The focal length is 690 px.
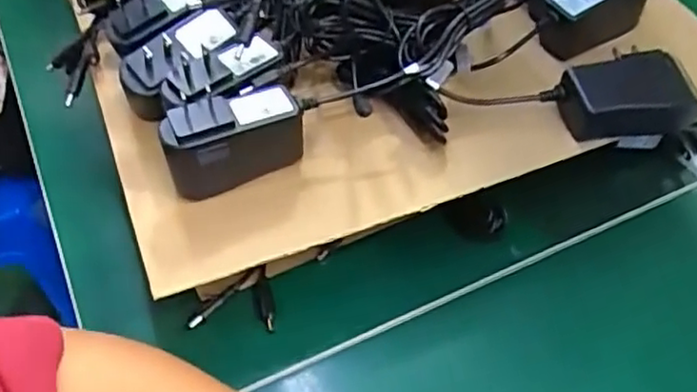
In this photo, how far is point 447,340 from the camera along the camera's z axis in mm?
399

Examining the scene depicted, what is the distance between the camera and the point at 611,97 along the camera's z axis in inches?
14.93

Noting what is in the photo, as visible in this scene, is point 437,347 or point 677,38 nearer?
point 437,347

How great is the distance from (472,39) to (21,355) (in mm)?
301

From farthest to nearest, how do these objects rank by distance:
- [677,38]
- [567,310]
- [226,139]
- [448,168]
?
[677,38] → [567,310] → [448,168] → [226,139]

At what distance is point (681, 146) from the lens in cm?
46.1

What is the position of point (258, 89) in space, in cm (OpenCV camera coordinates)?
(-4.9, -5.7, 37.1)

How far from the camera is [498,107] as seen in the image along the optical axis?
40.0 centimetres

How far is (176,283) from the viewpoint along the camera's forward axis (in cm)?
33.5

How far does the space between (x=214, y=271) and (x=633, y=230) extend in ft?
0.879

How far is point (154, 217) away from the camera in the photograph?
365 mm

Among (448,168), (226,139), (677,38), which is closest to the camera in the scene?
(226,139)

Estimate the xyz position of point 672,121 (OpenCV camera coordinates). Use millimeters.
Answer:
(182, -42, 385)

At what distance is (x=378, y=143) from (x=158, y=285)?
0.145 meters

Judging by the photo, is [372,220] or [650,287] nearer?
[372,220]

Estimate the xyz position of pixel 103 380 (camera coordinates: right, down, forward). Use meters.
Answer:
(-0.109, 0.082, 0.304)

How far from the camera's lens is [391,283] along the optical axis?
0.407 meters

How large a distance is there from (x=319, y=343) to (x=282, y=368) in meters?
0.025

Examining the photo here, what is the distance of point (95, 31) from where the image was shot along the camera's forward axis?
0.448m

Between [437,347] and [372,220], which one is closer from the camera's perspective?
[372,220]

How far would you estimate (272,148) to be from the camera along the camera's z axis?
362mm

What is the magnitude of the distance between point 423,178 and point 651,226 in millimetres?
166

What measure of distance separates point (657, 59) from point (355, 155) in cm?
18.0
